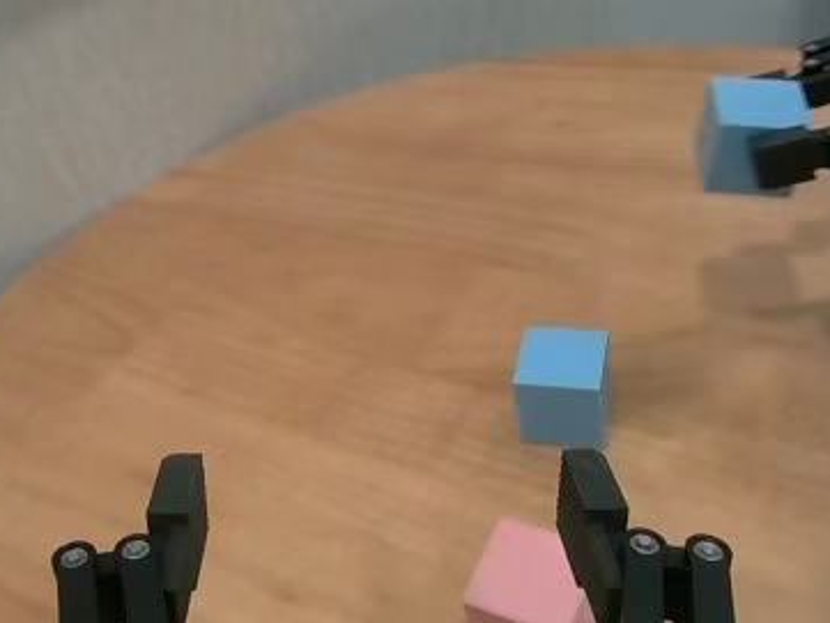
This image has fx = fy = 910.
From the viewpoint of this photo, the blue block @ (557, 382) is 12 inches away.
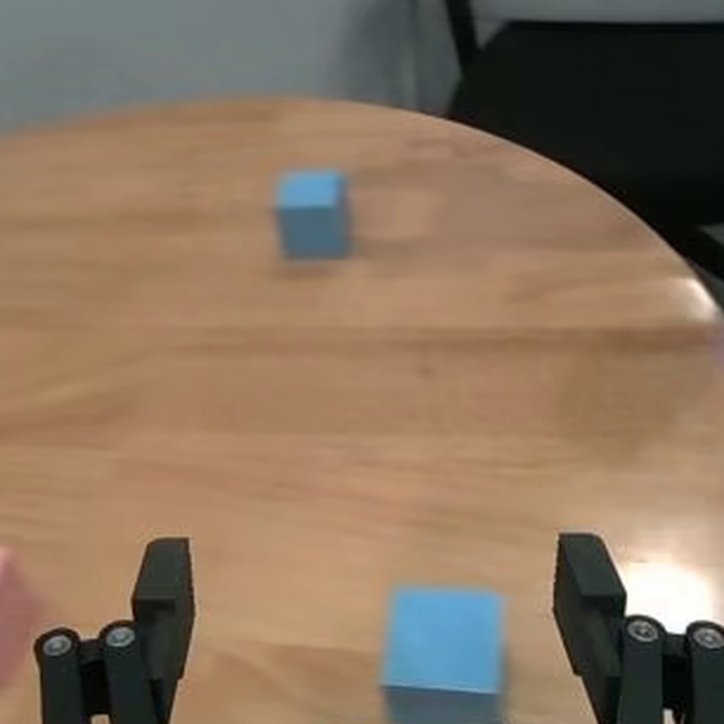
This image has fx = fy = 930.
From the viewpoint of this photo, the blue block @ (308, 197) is 17 inches away.
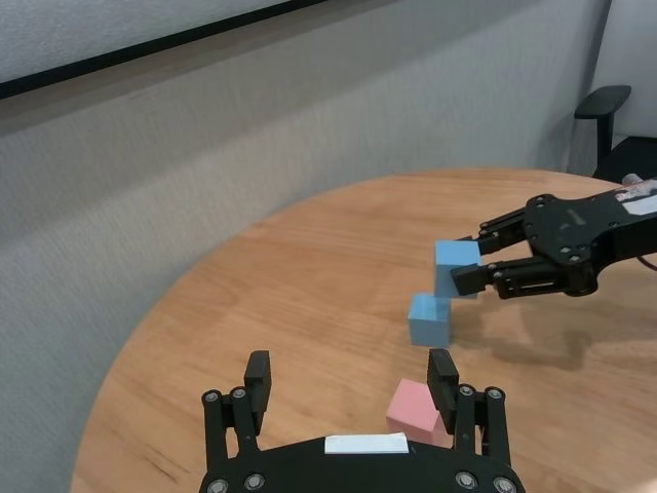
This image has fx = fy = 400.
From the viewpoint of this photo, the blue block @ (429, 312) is 12 inches away.
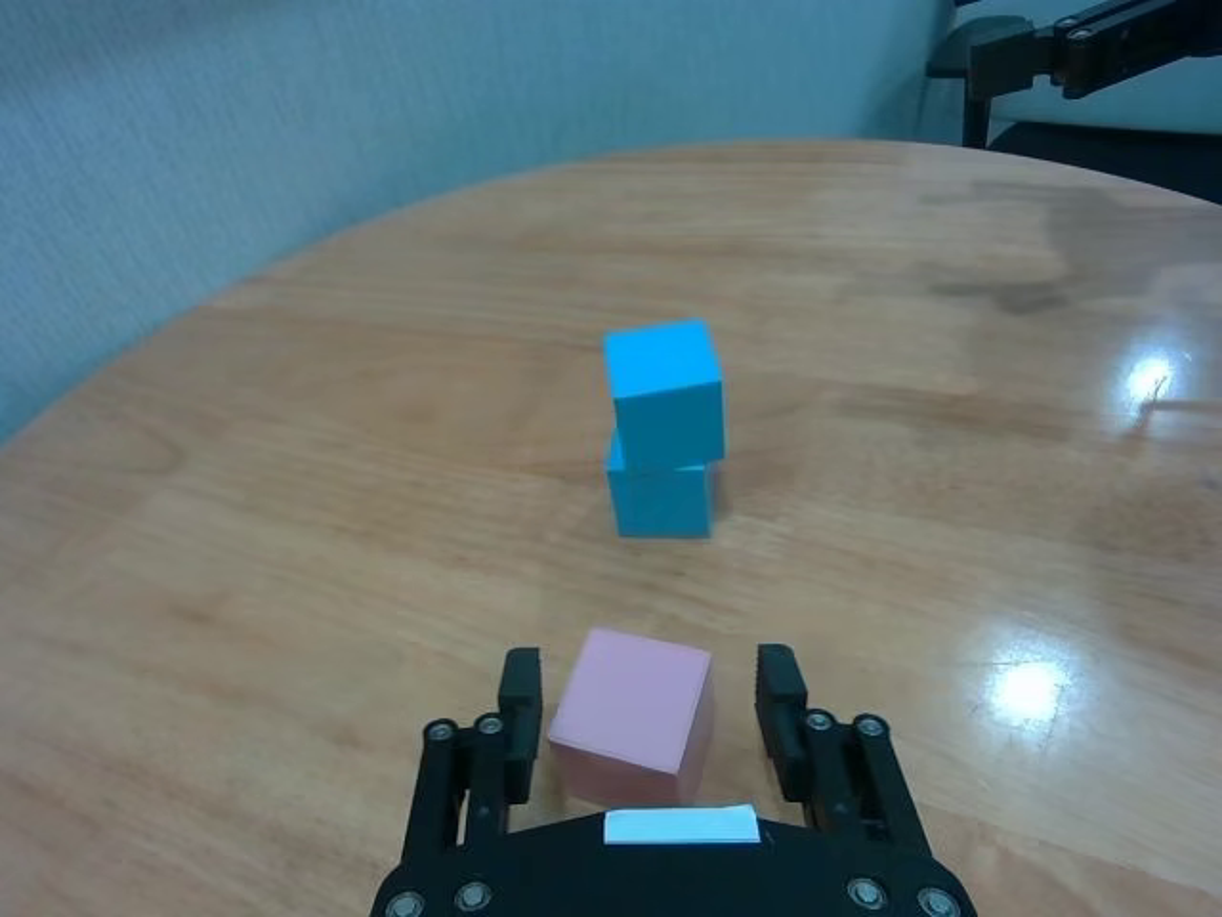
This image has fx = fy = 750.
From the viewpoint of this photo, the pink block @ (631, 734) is 6 inches away.
